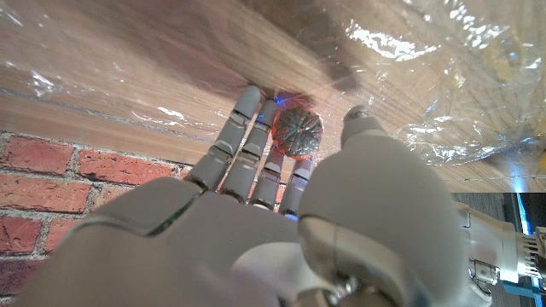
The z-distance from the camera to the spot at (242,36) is 10.3 centimetres.
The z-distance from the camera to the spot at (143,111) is 21.1 centimetres.
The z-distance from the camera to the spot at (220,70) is 13.3 centimetres.
